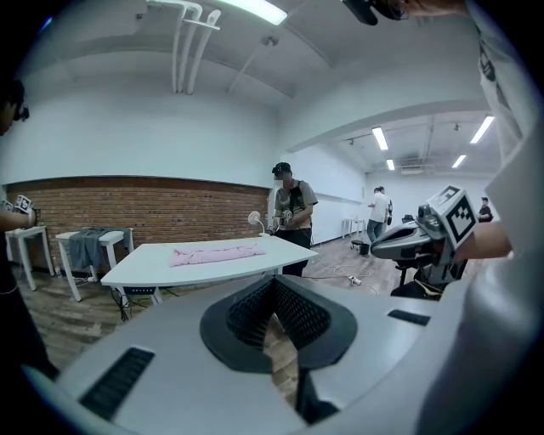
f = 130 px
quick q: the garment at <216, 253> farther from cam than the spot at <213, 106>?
No
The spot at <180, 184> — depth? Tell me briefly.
About 1.56 metres from the camera.
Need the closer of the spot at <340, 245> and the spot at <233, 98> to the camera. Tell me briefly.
The spot at <233, 98>, it seems.
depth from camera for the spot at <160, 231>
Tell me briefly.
Maybe 1.41 metres.
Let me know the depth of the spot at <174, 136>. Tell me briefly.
The camera is 1.34 metres from the spot at <174, 136>.
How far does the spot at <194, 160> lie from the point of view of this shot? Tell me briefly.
The camera is 1.55 metres from the spot at <194, 160>.
